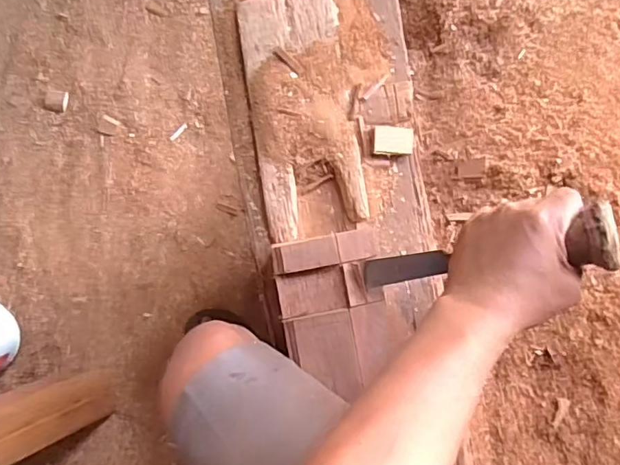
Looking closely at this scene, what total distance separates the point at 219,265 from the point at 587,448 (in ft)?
2.625

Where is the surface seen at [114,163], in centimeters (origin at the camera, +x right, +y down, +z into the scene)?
(-44.2, -15.6, 123.7)

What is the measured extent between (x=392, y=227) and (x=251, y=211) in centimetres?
15.3

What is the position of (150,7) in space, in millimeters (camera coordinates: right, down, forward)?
(-367, -520, 1252)

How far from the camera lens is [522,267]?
0.396m

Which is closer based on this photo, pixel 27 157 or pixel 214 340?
pixel 214 340

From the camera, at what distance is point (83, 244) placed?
1248mm

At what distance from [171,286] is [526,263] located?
956 millimetres

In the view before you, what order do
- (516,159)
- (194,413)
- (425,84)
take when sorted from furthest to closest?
(425,84) > (516,159) > (194,413)

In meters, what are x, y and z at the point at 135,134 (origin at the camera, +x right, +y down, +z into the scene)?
(-0.394, -0.222, 1.229)

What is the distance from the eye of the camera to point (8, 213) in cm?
122.2

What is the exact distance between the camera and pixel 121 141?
1234mm

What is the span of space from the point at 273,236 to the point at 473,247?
0.225 meters

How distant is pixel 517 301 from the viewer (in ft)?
1.283

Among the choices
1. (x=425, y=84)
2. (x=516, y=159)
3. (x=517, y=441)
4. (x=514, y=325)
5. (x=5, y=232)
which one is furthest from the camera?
(x=5, y=232)

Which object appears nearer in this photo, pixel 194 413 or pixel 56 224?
pixel 194 413

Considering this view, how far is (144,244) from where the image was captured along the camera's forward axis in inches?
48.32

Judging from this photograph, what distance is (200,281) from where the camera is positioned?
1.226 m

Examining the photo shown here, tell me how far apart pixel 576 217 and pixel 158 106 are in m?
1.038

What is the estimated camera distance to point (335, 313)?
1.715ft

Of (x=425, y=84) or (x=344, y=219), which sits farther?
(x=425, y=84)

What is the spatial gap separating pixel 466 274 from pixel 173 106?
98.6 cm

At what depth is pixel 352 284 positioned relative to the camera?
1.742ft
